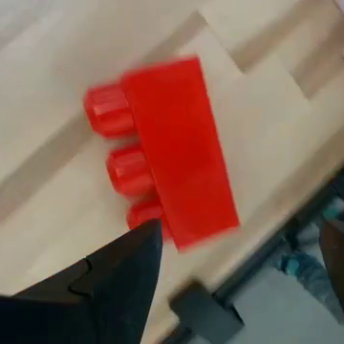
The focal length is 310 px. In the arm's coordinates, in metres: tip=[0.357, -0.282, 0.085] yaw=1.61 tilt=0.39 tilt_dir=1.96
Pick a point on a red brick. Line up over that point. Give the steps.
Red brick: pixel (164, 158)
Spot straight below the gripper: (197, 189)
Gap right in the picture ≈ -0.017 m
Gap up in the picture ≈ 0.018 m
Picture right, in the arm's axes = (cos(yaw), sin(yaw)) = (cos(1.61), sin(1.61)) = (-0.039, 0.999)
Picture up, in the arm's axes = (-sin(yaw), cos(yaw)) = (-0.999, -0.039)
Move = gap right * picture right + gap up * picture up = -0.017 * (-0.039, 0.999) + 0.018 * (-0.999, -0.039) = (-0.017, -0.018) m
Goal = tip + move = (0.357, -0.282) + (-0.017, -0.018) = (0.340, -0.300) m
Length of the move = sqrt((-0.017)^2 + (-0.018)^2) = 0.025 m
Lined up to begin with (within 0.02 m)? 0.025 >= 0.02, so no
